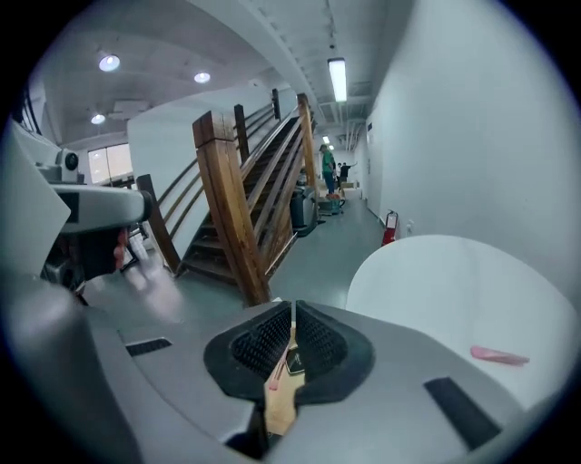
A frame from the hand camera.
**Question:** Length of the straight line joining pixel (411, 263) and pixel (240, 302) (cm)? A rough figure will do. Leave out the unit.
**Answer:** 129

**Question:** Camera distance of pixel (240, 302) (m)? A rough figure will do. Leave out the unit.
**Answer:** 1.13

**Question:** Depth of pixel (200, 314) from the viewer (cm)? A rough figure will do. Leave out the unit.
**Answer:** 100

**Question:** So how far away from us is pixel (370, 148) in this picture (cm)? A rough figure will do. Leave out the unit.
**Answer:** 250

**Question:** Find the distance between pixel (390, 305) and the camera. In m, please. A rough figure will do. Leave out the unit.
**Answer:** 0.16

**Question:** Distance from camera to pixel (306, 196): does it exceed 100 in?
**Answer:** No.

